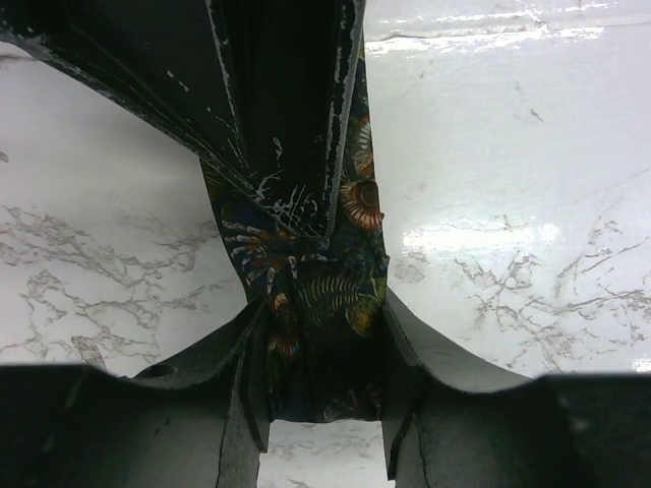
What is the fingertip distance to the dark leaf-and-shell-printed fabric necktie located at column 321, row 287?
2.7cm
